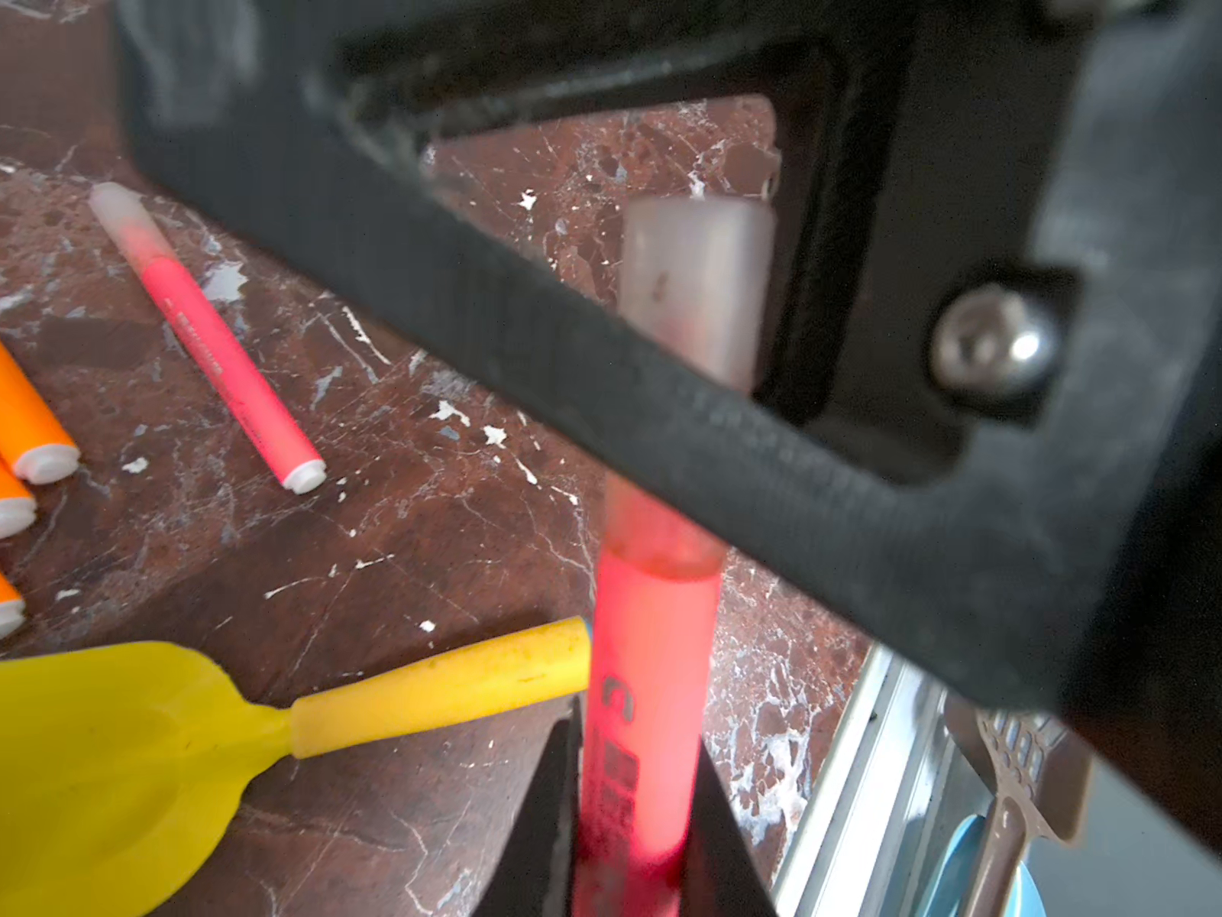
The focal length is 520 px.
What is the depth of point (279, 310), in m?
0.221
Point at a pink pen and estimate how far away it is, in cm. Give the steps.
Pixel: (203, 332)
Opposite edges: (100, 184), (313, 488)
Apparent size = √((313 - 100)² + (488 - 184)²) = 371 px
Actual size ≈ 13.7 cm
Depth = focal length · actual size / apparent size = 520 · 13.7 / 371 = 19.2 cm
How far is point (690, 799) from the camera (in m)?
0.073
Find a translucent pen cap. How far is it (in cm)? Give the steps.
Pixel: (127, 221)
Opposite edges: (102, 183), (152, 261)
Apparent size = √((152 - 102)² + (261 - 183)²) = 93 px
Actual size ≈ 3.5 cm
Depth = focal length · actual size / apparent size = 520 · 3.5 / 93 = 19.6 cm
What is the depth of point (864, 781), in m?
0.261
